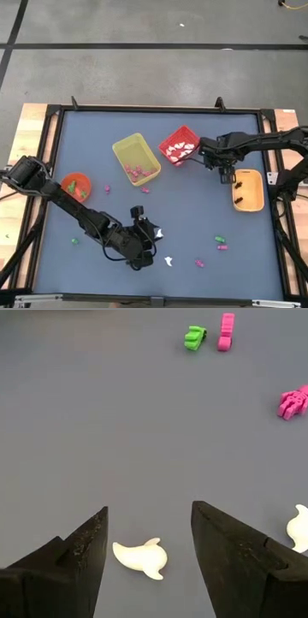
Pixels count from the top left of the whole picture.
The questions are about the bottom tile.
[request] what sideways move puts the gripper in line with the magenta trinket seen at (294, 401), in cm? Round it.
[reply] Right 12 centimetres.
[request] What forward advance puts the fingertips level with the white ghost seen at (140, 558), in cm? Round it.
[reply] 3 centimetres.
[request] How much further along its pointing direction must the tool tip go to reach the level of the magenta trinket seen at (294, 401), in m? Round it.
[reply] 0.11 metres.
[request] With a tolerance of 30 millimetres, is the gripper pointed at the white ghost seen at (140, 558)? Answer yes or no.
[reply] No.
